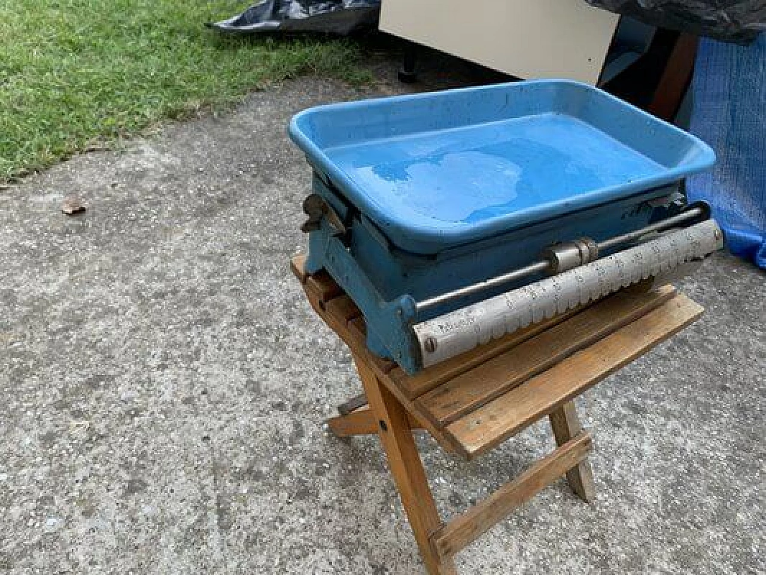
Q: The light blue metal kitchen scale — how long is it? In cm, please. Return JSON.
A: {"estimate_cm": 37.0}
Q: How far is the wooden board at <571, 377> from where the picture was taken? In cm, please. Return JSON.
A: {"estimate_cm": 78.2}
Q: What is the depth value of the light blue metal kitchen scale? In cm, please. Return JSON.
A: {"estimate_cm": 75.7}
